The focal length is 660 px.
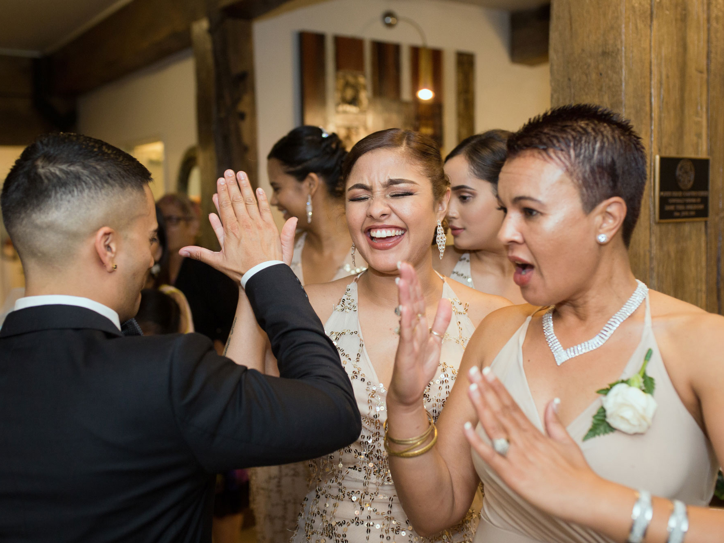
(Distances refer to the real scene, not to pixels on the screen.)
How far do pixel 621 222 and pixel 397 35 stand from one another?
189 inches

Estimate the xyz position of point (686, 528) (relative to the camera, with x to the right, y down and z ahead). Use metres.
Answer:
(0.54, 0.43, 1.07)

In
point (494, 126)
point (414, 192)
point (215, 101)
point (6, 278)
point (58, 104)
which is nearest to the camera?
point (414, 192)

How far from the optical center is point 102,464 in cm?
111

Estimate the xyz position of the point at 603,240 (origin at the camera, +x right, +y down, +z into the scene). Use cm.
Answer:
(49, -6, 131)

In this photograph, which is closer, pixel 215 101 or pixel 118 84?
pixel 215 101

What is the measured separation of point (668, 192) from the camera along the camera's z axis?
225 cm

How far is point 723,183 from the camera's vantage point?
2.47 m

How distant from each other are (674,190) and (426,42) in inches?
159

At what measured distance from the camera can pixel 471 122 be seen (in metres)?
6.10

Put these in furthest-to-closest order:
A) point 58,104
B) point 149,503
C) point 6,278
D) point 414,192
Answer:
point 6,278
point 58,104
point 414,192
point 149,503

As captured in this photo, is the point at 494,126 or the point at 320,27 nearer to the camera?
the point at 320,27

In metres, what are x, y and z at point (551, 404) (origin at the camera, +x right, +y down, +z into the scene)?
(0.33, 0.23, 1.14)

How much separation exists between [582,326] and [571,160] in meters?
0.37

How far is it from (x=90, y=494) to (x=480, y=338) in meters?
0.95

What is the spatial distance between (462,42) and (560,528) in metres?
5.44

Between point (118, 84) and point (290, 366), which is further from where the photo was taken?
point (118, 84)

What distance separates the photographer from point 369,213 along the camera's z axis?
1939mm

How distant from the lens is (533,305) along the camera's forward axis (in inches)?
62.5

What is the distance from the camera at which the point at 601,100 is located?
7.25 feet

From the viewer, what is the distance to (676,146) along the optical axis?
7.46 ft

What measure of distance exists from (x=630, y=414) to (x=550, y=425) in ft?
0.62

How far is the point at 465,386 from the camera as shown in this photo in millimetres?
1544
